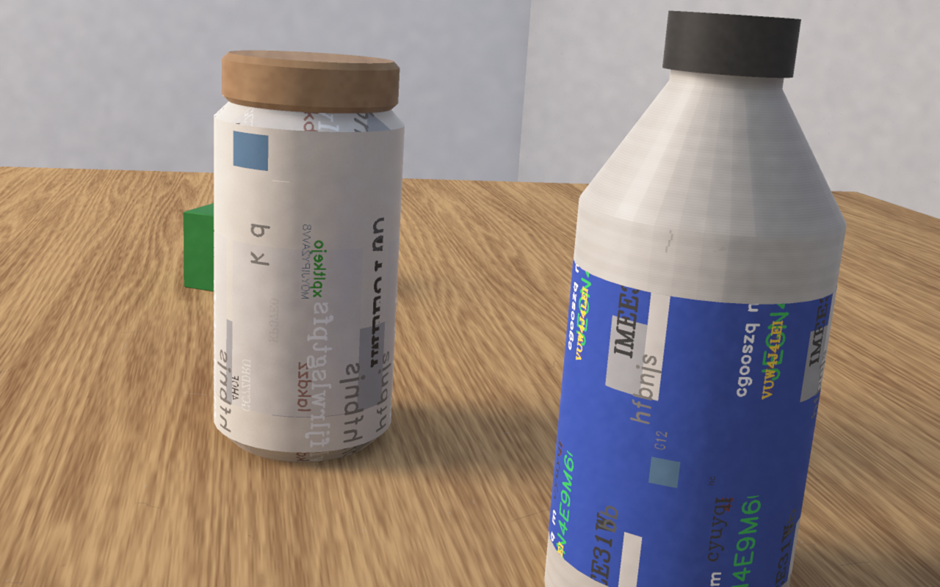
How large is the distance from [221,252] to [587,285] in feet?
0.451

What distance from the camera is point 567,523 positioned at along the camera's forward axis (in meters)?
0.264

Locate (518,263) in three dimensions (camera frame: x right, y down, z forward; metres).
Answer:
(0.029, -0.018, 0.638)

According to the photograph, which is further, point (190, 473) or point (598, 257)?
point (190, 473)

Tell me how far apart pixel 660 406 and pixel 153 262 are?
41.2cm

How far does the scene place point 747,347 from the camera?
23.3 cm

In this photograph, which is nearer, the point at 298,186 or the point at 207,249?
the point at 298,186

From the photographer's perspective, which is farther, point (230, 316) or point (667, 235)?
point (230, 316)

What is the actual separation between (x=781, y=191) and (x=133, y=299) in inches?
14.47

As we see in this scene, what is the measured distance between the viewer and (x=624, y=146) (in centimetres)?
25.0

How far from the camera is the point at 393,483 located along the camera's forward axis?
0.337 m

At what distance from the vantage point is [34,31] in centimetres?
270.4

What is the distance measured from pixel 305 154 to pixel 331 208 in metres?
0.018

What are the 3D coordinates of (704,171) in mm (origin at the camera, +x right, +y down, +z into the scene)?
(51, -27, 232)

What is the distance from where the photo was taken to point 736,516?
0.244 metres

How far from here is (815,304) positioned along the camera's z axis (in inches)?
9.38

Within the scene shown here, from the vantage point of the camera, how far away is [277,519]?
309 mm
